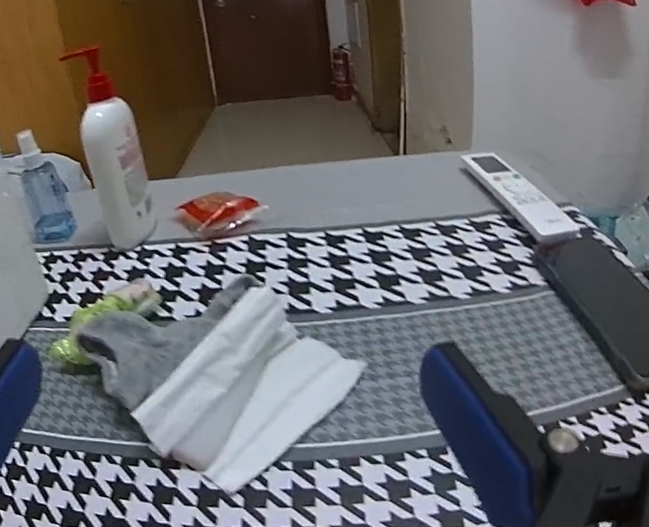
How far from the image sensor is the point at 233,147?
9.193ft

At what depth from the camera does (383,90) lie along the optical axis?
2.734 meters

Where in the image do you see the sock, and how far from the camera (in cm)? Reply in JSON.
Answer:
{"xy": [141, 354], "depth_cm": 26.6}

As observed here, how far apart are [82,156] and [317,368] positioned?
1.436 meters

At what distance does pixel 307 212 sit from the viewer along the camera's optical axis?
1.532ft

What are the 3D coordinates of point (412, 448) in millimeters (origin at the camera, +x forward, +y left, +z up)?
(238, -53, -103)

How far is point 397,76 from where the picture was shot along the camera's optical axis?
265.7 cm

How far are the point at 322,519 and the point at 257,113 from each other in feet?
11.632

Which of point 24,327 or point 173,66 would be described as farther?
point 173,66

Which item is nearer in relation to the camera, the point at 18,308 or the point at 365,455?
the point at 365,455

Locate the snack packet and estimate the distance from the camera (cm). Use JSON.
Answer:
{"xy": [222, 211], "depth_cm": 42.6}

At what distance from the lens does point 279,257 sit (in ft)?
1.310

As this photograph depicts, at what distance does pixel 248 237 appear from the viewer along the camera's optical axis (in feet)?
1.408

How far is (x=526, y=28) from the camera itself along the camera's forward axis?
114.8 centimetres

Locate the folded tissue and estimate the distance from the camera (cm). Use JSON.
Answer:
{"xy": [252, 391], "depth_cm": 27.0}

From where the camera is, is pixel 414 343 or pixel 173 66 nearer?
pixel 414 343

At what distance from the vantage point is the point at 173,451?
0.738ft

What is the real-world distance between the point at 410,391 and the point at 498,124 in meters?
1.259

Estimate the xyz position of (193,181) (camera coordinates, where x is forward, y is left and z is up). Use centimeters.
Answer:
(55.1, 16.4, 10.4)

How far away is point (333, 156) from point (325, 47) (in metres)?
1.533
